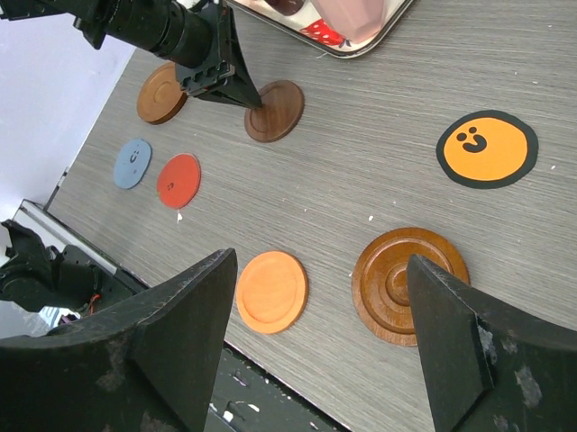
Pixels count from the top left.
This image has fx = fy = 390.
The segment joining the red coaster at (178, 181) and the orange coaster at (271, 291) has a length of 23.6 centimetres.
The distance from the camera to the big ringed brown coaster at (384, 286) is 36.2 centimetres.
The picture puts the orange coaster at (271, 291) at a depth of 42.9 centimetres.
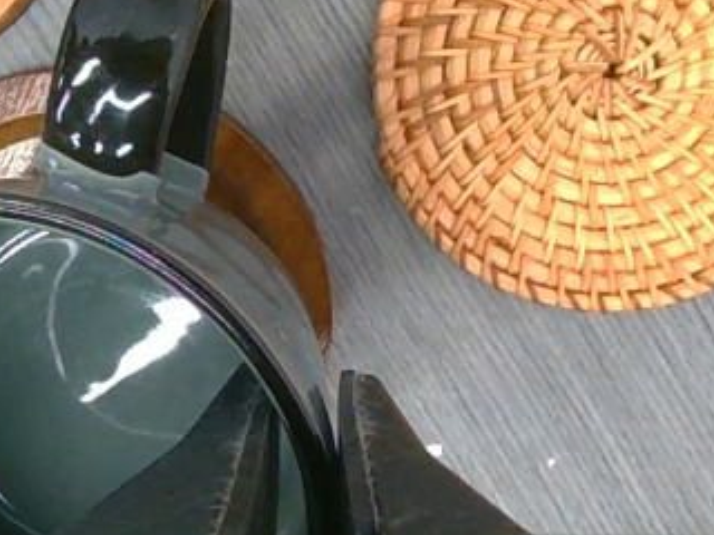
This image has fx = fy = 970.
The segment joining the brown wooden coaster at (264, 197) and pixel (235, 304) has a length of 9.1 centimetres.
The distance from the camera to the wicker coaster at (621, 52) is 20.8 centimetres.
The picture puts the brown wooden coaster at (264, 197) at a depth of 20.4 centimetres.
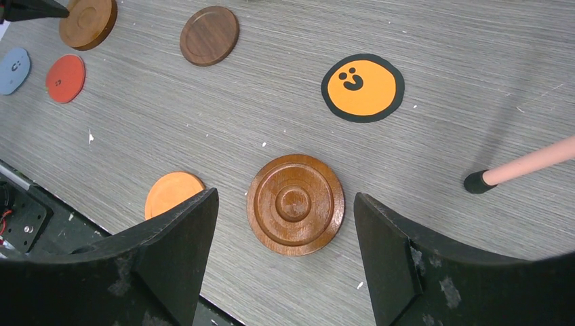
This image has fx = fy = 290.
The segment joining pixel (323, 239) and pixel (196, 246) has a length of 20.1 centimetres.
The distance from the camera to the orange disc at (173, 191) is 36.6 centimetres.
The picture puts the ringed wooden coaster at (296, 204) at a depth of 32.0 centimetres.
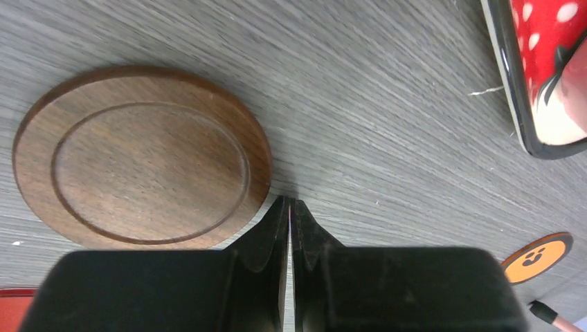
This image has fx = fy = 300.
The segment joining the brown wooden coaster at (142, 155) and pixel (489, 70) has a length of 15.2 centimetres.
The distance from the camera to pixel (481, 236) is 23.4 centimetres.
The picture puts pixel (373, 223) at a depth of 18.1 centimetres.
